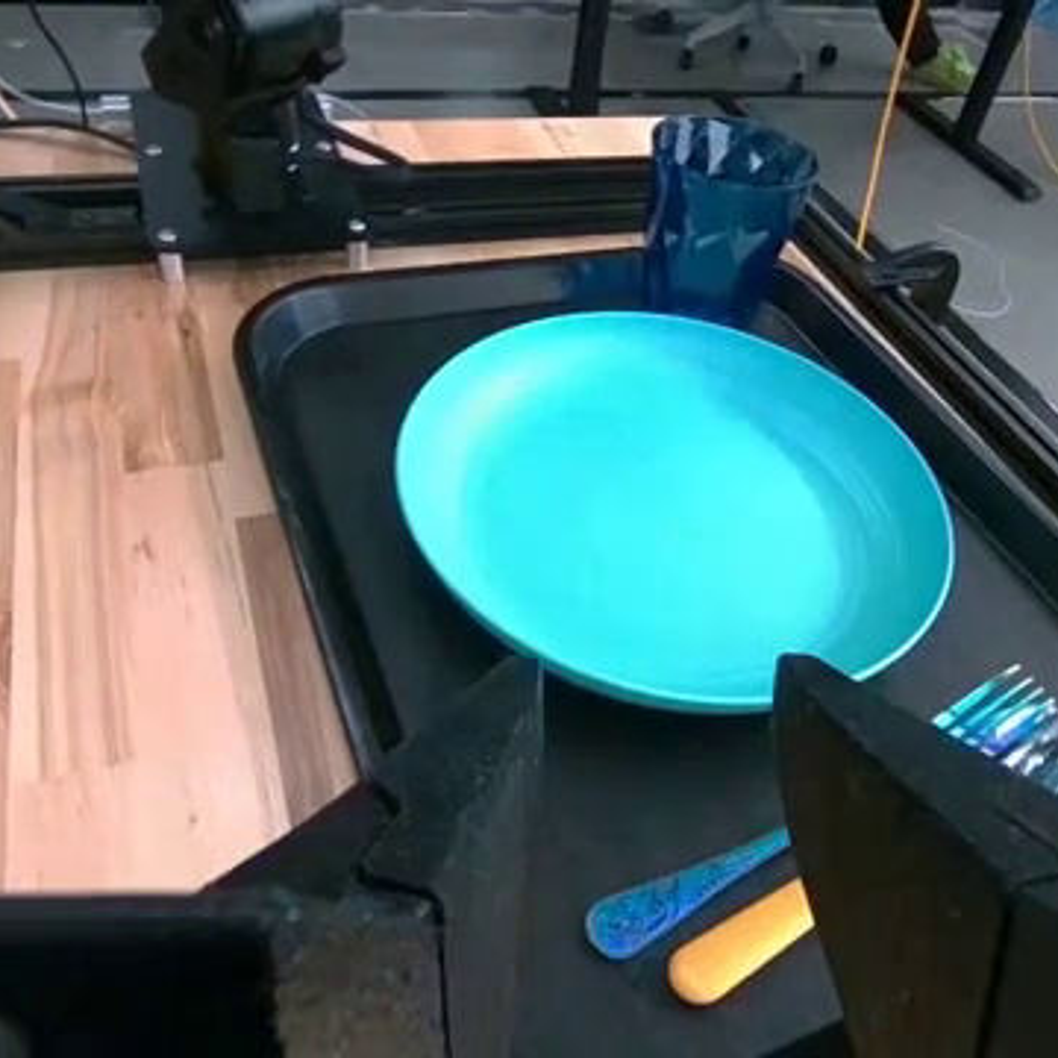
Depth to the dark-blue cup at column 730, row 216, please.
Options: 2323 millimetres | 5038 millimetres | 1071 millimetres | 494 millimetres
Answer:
494 millimetres
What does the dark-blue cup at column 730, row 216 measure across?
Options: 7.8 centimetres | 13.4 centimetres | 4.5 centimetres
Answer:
7.8 centimetres
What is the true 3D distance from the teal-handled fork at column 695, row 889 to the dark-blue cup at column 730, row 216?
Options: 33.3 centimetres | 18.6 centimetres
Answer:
33.3 centimetres
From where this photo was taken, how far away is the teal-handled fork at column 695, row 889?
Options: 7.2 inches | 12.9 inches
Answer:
12.9 inches
